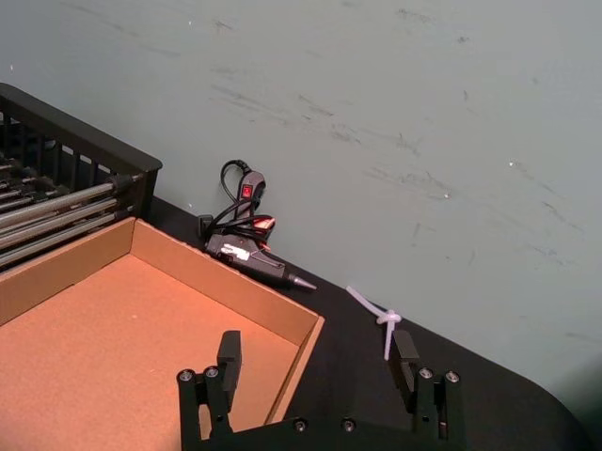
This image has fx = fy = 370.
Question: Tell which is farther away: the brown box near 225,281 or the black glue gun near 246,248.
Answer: the black glue gun

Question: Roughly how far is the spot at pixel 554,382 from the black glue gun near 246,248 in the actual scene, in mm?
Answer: 366 mm

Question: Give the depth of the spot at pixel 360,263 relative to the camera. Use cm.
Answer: 41.8 cm

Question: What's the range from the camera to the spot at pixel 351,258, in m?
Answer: 0.420 m

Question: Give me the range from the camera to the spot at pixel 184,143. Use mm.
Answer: 434 mm

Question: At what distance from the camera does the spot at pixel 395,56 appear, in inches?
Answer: 13.1 in

